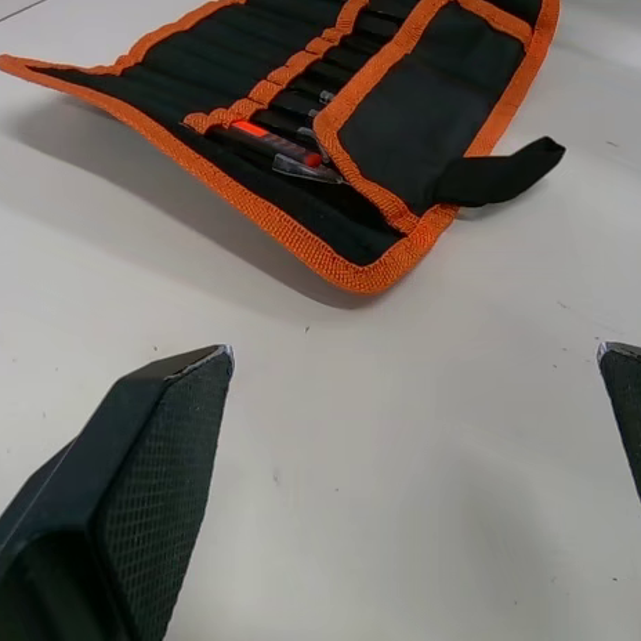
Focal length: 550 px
1. Can you estimate how wide the black strap actually is (cm)?
About 1.7 centimeters.
2. From the camera, how far is the black fabric located at <419, 119> (cm)?
Somewhere near 22.0 centimeters.
